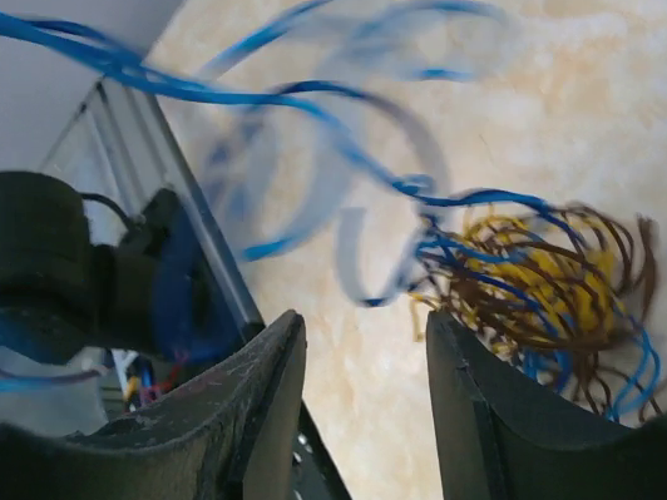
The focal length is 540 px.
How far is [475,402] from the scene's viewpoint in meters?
0.083

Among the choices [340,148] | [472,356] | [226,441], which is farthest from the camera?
[340,148]

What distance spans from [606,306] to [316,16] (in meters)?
0.275

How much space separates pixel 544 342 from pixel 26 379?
0.471 m

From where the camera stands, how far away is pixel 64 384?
0.462 metres

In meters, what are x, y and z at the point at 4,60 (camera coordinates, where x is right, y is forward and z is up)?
(-0.300, 0.520, 0.174)

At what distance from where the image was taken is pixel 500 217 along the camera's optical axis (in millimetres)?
245

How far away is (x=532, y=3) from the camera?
26.1cm

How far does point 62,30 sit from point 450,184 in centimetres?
43.6

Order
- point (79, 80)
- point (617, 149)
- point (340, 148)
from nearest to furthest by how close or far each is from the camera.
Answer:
point (617, 149) → point (340, 148) → point (79, 80)

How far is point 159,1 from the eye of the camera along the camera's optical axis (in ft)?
1.770

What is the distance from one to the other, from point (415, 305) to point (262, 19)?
0.871 feet

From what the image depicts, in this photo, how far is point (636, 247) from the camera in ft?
0.669

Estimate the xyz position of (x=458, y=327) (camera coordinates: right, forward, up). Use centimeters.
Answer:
(2.9, 12.5, -1.8)

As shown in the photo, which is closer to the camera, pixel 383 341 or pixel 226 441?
pixel 226 441

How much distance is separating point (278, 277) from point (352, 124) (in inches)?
4.02

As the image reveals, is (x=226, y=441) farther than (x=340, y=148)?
No

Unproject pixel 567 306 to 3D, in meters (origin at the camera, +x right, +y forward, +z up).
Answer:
(0.091, 0.203, -0.022)

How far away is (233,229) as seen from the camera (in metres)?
0.374

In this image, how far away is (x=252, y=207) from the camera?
14.42 inches

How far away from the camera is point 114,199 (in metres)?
0.483

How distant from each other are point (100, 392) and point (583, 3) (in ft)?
1.340

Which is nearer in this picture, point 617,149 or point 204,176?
point 617,149
